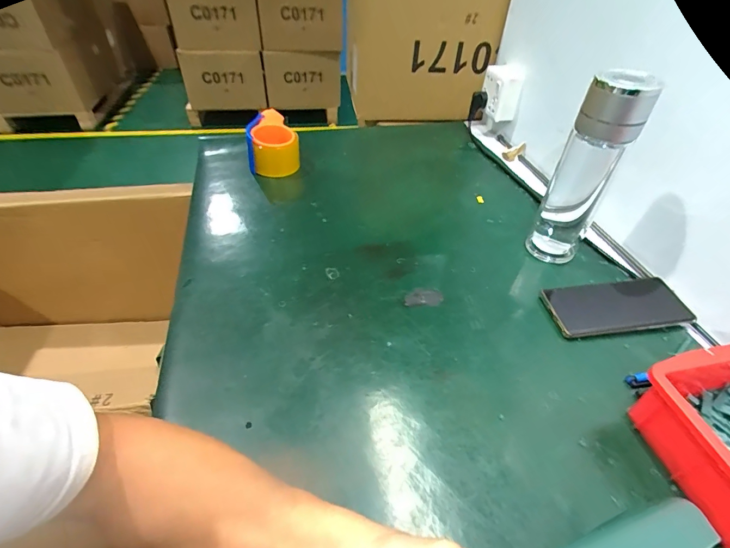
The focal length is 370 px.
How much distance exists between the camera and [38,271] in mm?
691

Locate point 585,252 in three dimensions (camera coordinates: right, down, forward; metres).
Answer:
(0.327, -0.032, 0.552)

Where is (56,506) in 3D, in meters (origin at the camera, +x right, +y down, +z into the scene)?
(-0.196, 0.148, 0.236)

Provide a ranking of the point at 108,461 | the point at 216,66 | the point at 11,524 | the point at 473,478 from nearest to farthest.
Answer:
the point at 11,524 < the point at 108,461 < the point at 473,478 < the point at 216,66

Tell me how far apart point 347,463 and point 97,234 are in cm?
60.4

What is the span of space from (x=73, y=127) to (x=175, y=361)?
2.33 metres

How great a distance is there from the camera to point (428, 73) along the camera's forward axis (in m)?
0.86

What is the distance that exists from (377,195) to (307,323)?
11.85 inches

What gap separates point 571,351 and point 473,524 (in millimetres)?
229

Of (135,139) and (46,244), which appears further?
(135,139)

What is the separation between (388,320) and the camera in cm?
46.3

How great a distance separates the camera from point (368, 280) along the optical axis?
1.677ft

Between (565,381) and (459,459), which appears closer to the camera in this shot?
(459,459)

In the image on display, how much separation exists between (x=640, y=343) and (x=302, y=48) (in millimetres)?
2144

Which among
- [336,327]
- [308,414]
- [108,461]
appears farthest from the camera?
[336,327]

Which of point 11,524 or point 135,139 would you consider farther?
point 135,139

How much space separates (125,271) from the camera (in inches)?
28.46

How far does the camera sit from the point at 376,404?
0.38 m

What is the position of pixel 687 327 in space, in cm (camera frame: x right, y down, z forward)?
(39.3, 6.5, 45.3)

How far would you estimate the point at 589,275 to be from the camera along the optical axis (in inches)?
20.41

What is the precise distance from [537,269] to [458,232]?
0.13 m

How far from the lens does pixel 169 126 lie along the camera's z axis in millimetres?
2178

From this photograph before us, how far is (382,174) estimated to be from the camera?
28.05 inches
